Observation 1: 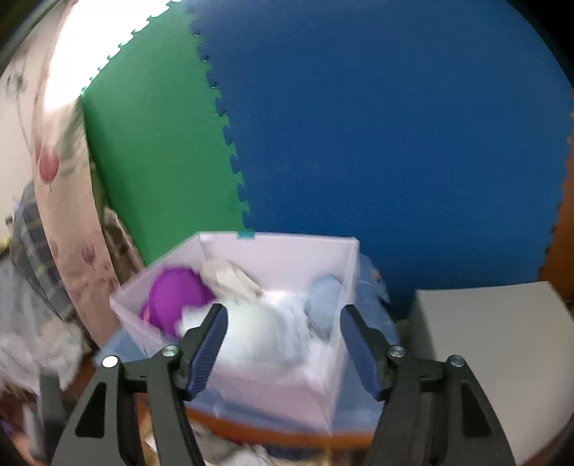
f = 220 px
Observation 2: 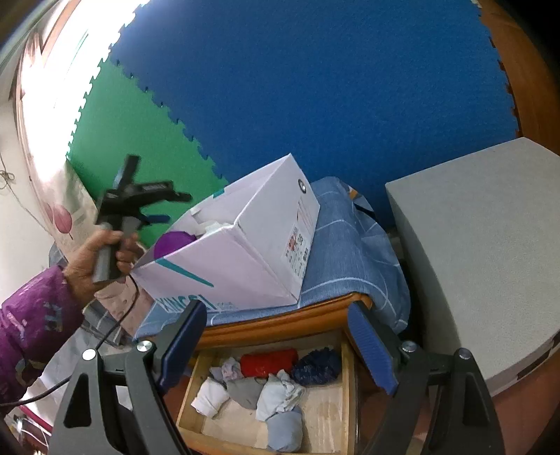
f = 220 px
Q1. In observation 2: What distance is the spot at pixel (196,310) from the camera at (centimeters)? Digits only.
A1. 9.9

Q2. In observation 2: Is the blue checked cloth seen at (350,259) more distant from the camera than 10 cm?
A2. yep

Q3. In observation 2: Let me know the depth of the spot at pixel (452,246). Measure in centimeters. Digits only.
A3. 20.4

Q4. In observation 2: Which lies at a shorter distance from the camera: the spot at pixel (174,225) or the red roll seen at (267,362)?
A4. red roll seen at (267,362)

